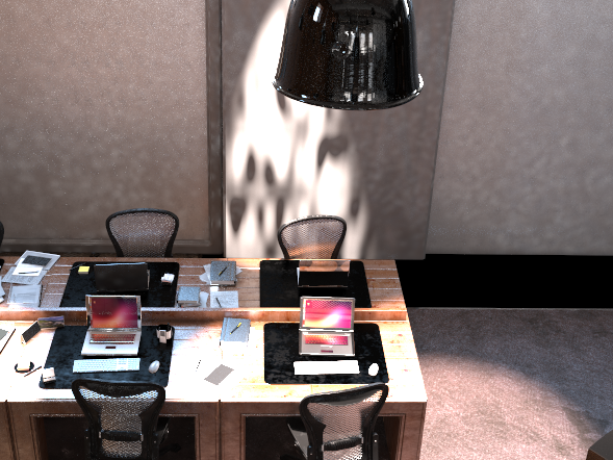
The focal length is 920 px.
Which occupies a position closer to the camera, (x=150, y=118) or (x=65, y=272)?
(x=65, y=272)

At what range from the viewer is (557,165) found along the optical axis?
28.6ft

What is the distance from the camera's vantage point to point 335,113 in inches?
314

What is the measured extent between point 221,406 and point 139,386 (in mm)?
639

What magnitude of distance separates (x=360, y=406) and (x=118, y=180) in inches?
150

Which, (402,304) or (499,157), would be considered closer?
(402,304)

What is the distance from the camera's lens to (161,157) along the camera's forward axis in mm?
8487

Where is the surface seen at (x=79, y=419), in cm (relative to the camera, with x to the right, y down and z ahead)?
(-169, 141, 689)

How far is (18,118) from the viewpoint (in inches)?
324

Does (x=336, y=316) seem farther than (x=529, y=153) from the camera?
No

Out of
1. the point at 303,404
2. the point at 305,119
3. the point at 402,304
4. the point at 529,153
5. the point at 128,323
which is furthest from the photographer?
the point at 529,153

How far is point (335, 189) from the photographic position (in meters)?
8.36

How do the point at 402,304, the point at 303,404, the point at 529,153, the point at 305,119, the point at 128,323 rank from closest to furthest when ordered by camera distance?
the point at 303,404
the point at 128,323
the point at 402,304
the point at 305,119
the point at 529,153

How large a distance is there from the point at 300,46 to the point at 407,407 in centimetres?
404

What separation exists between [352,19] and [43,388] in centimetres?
437

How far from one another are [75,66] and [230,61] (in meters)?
1.41

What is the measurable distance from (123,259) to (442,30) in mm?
3233

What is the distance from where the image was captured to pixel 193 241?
8940mm

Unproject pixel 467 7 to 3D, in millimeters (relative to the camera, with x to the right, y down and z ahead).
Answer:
(1384, -1908, 7889)

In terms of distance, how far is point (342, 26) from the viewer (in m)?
2.47

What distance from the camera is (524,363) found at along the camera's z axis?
25.2 ft

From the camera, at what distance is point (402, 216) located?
854 cm

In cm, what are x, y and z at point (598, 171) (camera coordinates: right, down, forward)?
(278, -56, 876)
